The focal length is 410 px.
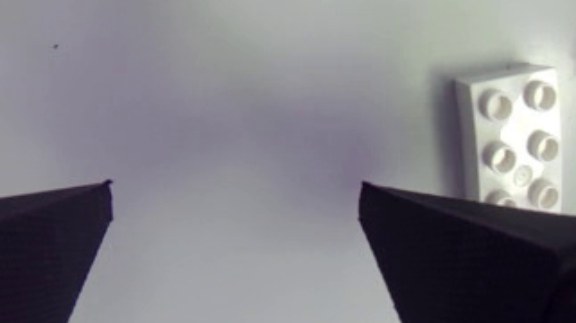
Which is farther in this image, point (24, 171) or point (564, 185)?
point (24, 171)

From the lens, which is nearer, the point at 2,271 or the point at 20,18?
the point at 2,271

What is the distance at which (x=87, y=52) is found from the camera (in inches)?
5.64

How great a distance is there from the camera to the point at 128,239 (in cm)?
16.4

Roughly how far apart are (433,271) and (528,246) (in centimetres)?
3.1

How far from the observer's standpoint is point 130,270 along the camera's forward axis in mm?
168

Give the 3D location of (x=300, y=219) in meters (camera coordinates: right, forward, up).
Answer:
(0.005, 0.148, -0.021)

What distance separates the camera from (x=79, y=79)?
147 mm

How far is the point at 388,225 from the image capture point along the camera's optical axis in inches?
4.17

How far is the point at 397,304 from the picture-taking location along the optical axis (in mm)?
101

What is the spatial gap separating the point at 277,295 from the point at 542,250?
0.397 ft

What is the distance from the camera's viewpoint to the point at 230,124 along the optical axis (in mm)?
142

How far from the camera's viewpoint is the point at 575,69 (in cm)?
11.9

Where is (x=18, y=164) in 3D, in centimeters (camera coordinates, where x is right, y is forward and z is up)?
(-12.6, 16.4, -0.6)

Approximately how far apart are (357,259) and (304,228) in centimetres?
2.4

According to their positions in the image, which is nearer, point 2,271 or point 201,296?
point 2,271

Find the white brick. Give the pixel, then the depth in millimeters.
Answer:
(512,137), 111 millimeters
